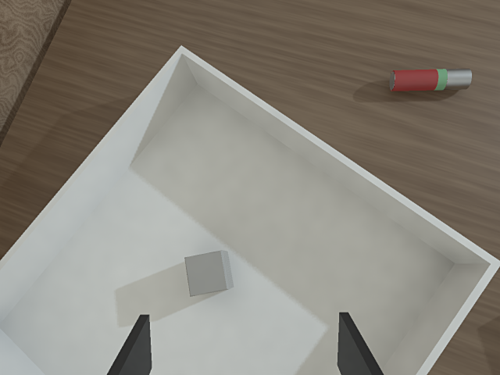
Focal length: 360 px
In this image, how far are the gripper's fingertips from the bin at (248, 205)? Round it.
20 centimetres
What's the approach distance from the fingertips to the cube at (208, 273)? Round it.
15 centimetres
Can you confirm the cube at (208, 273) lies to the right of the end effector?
nope
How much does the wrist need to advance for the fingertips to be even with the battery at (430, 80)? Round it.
20 centimetres
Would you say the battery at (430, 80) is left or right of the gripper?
right
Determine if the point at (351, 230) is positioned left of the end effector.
nope
